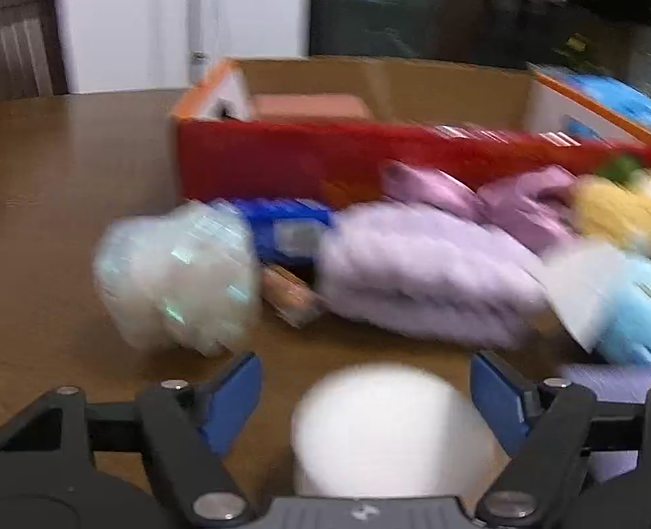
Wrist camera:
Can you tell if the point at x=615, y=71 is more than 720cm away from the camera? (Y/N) N
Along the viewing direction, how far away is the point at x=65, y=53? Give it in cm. 95.5cm
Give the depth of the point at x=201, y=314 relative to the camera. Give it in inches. 7.6in
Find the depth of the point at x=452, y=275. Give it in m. 0.202m
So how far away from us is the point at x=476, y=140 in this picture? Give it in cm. 27.3cm
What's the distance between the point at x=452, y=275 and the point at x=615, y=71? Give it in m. 3.864m
